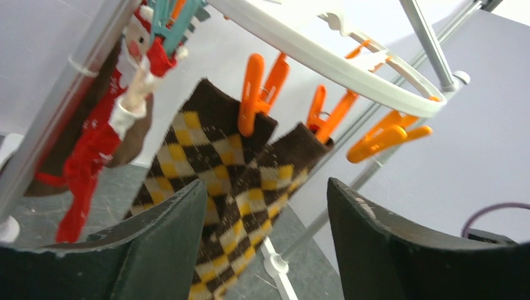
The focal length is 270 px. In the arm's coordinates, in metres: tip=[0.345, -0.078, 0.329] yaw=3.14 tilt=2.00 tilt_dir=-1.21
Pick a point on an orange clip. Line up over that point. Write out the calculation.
Orange clip: at (389, 134)
Where the gripper would land: below the image
Gap right in the image ≈ 0.073 m
Gap up in the image ≈ 0.073 m
Image right, in the arm's axes = (cos(yaw), sin(yaw)) = (cos(3.14), sin(3.14)) = (-1.000, 0.002)
Image up, in the arm's axes = (-sin(yaw), cos(yaw)) = (-0.002, -1.000)
Move = gap right × image right + gap up × image up = 0.073 × (-1.000, 0.002) + 0.073 × (-0.002, -1.000) = (-0.073, -0.073) m
Target = tip + move = (0.345, -0.078) + (-0.073, -0.073) = (0.272, -0.151) m
Distance to move = √((-0.073)² + (-0.073)²) = 0.103 m
Lined up to begin with (within 0.02 m)? 0.103 ≥ 0.02, so no
